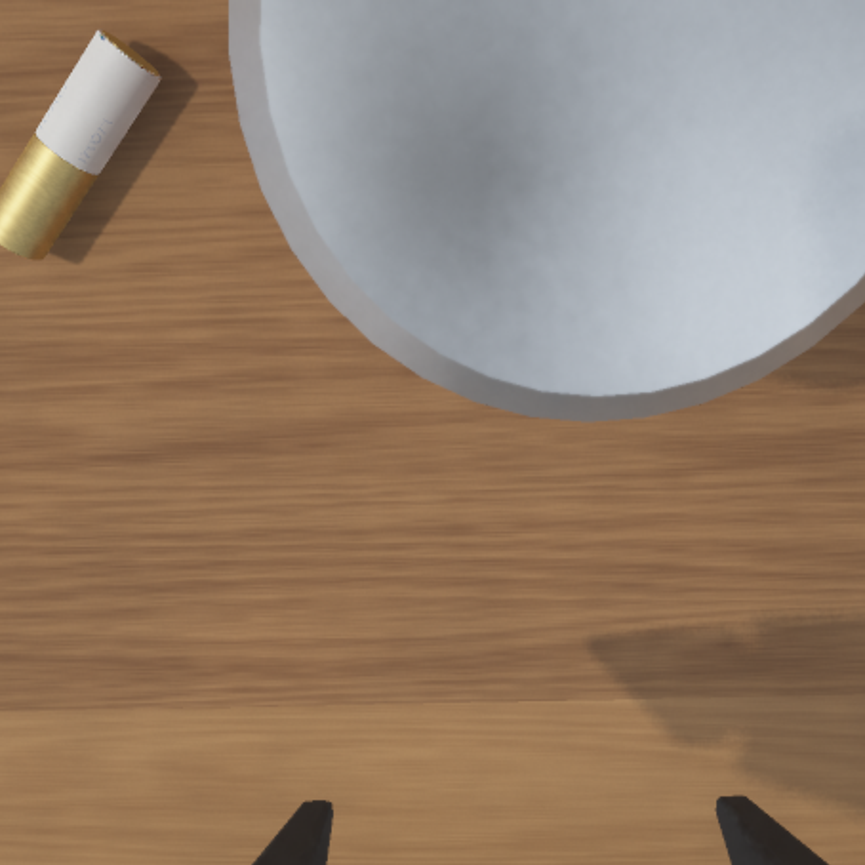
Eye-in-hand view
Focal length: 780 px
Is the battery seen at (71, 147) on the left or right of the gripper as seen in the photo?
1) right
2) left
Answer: 2) left
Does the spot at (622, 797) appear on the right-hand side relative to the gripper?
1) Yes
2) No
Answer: 1) Yes
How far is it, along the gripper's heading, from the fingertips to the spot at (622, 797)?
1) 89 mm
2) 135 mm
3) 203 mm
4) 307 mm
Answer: 1) 89 mm
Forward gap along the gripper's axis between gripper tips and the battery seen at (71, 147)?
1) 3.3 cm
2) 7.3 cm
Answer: 2) 7.3 cm
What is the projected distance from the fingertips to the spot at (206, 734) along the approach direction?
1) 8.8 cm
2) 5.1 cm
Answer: 1) 8.8 cm
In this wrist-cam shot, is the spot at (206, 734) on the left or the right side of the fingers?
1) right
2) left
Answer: 2) left
